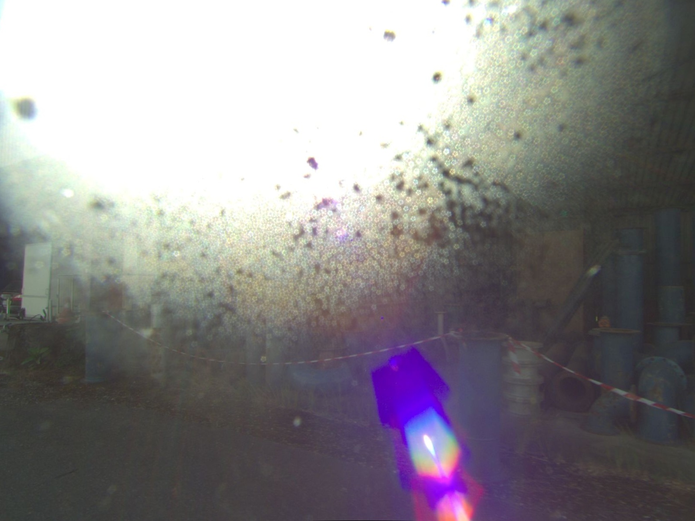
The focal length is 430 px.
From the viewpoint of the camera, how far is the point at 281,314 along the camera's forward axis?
575cm

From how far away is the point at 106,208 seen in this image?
26.7 feet

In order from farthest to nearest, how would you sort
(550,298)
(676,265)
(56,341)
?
(550,298), (56,341), (676,265)

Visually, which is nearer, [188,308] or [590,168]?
[188,308]

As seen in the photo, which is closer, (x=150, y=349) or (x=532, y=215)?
(x=150, y=349)

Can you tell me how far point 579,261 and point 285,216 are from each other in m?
13.4

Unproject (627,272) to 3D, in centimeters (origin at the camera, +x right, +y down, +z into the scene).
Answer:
(377, 16, 563)

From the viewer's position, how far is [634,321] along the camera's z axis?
553cm

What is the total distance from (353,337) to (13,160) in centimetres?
882

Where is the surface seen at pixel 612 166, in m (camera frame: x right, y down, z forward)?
(7.44, -2.52, 11.80)

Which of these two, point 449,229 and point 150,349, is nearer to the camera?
point 150,349

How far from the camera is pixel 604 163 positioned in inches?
454

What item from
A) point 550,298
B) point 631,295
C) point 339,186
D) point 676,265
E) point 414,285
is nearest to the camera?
point 631,295

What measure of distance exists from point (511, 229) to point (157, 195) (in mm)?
14489

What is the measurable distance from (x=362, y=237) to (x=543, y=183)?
32.2 ft

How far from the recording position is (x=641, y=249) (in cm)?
629

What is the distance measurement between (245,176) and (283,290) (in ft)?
32.8

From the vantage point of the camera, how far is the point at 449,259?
18962mm

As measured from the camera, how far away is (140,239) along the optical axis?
1050cm

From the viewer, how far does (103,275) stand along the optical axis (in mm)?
8079

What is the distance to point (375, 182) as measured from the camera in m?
14.6

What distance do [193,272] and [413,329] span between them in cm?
586

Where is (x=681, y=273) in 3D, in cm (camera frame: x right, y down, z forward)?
(482, 18, 600)
